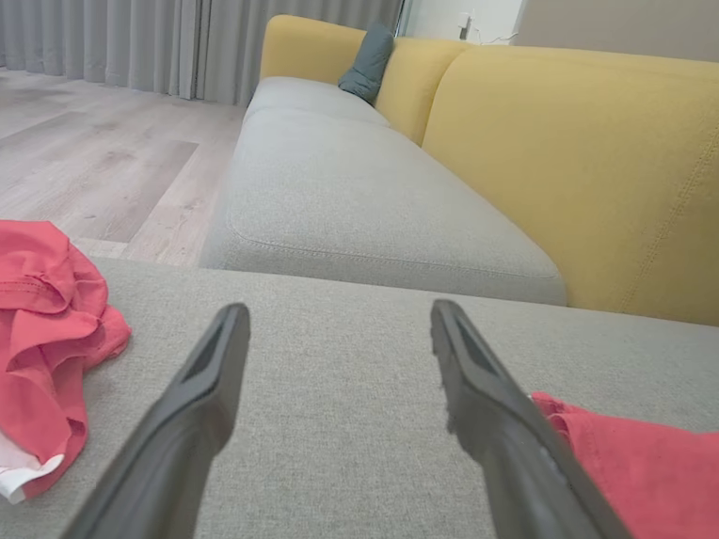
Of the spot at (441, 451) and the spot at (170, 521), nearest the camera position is the spot at (170, 521).
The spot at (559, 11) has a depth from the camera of 1516mm.
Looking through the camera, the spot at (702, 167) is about 619mm away.
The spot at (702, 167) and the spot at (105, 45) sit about 3730mm from each other.
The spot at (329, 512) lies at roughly 229mm from the camera.
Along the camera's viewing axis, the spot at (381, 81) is 2320mm out.
